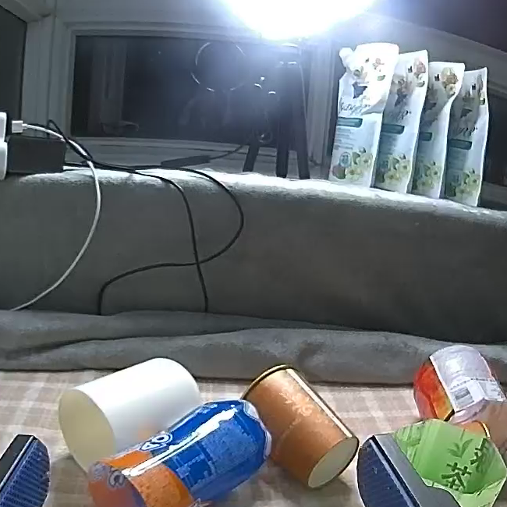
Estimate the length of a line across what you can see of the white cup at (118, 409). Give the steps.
True size ≈ 10.8 cm
Edges: (63, 436), (190, 374)
Size in the image = √((190 - 63)² + (436 - 374)²) = 141 px
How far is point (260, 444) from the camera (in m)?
0.32
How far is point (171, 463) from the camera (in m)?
0.28
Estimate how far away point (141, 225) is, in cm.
48.2
